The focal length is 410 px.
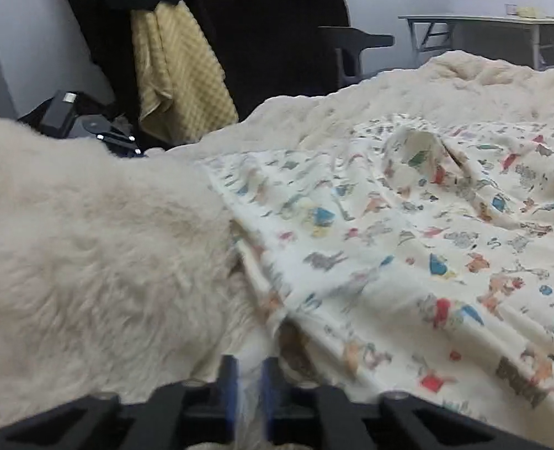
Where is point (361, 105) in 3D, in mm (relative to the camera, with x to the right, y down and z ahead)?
(233, -332, 1082)

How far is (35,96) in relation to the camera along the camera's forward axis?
5.895ft

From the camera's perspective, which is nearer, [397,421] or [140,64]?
[397,421]

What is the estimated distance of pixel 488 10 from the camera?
193.9 cm

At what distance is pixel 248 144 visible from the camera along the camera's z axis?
1020mm

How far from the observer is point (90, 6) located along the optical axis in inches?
57.85

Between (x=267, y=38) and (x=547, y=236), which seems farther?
(x=267, y=38)

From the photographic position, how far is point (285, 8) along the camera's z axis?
2078 mm

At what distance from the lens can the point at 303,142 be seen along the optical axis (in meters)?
0.956

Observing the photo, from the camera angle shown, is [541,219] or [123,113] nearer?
[541,219]

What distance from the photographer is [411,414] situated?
0.076m

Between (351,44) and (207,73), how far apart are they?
679mm

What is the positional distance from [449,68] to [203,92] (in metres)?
0.975

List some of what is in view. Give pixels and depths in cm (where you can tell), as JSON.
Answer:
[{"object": "garment", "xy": [481, 252]}, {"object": "yellow towel", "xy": [178, 70], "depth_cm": 154.8}, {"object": "chair", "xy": [355, 48], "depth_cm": 176.1}, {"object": "white desk", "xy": [488, 19], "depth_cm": 163.9}]

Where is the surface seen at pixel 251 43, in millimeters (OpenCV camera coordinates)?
(-120, -985, 2055)

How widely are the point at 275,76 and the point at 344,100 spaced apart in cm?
116.7

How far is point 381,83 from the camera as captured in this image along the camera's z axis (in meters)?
1.289

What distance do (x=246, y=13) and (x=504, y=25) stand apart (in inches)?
52.29
